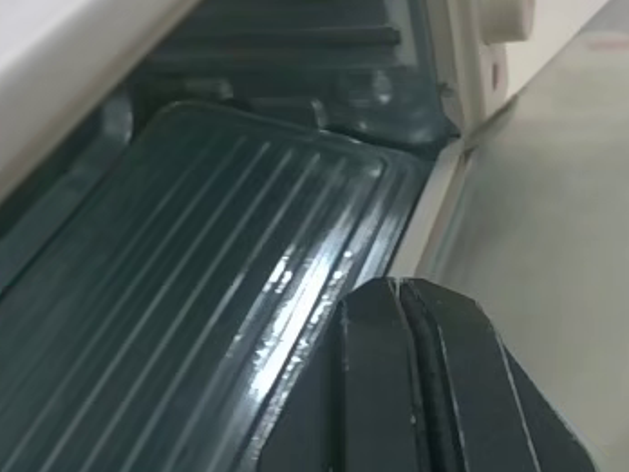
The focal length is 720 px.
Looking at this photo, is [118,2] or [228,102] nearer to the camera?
[118,2]

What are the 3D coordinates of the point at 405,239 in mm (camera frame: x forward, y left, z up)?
(297, -38, -2)

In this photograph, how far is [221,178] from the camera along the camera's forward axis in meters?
0.348

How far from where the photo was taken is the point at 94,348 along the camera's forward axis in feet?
0.922

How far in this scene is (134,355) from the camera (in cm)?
27.6

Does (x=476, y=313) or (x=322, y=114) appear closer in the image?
(x=476, y=313)

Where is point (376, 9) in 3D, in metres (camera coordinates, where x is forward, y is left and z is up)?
(0.311, -0.027, 0.098)

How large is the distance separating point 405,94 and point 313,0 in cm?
5.9

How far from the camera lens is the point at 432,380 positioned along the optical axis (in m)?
0.070

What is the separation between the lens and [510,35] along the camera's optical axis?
0.982 ft

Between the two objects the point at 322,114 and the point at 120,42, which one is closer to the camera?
the point at 120,42

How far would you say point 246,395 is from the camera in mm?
253

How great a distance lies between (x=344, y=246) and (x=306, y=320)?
0.140 ft

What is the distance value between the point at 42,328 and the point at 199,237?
7.5cm

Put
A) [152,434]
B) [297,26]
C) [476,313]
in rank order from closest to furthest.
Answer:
[476,313]
[152,434]
[297,26]

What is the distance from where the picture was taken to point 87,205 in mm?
353

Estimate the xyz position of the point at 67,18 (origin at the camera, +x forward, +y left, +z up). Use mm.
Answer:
(116, 39, 34)

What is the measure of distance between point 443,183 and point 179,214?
12.2cm

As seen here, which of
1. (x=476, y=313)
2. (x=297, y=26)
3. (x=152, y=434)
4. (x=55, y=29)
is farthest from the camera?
(x=297, y=26)

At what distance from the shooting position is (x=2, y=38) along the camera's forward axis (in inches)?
4.50

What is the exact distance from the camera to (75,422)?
257mm

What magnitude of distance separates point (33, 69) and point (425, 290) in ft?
0.223

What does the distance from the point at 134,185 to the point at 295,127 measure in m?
0.085
